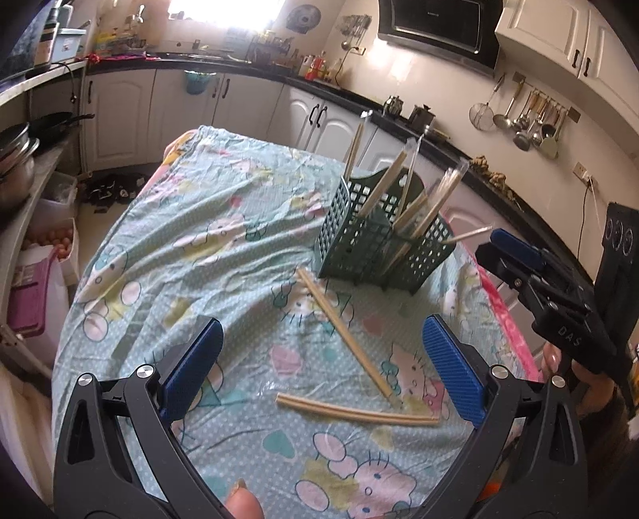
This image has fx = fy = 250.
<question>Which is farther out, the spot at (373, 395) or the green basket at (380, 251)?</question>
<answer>green basket at (380, 251)</answer>
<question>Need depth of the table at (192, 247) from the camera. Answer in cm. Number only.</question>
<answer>28.1</answer>
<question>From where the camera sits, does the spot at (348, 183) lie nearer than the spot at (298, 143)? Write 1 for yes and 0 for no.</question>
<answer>1</answer>
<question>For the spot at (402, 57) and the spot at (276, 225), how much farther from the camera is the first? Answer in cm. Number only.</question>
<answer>83.8</answer>
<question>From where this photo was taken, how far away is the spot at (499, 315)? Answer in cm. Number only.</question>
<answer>44.3</answer>
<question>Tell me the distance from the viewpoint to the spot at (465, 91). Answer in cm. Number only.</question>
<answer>99.8</answer>
